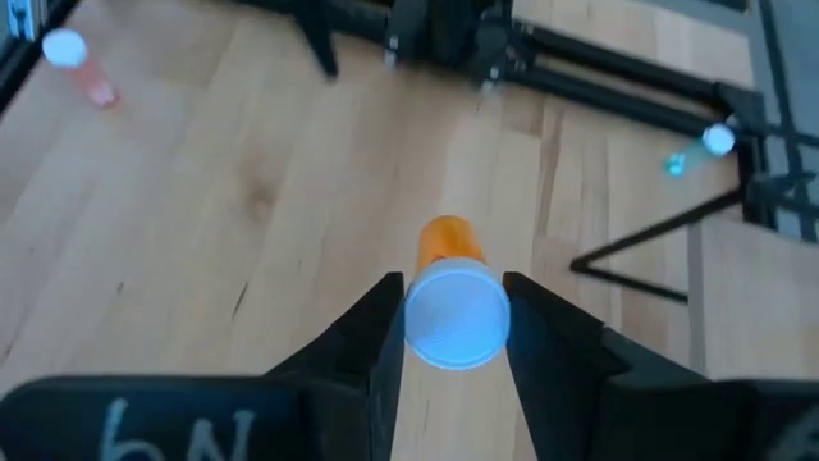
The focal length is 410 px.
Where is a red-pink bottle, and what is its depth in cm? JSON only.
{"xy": [64, 44], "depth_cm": 30.2}
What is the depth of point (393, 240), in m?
0.364
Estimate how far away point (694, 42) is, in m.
0.525
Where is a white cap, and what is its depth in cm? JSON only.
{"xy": [456, 305], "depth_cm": 9.2}
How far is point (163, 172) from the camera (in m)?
0.347
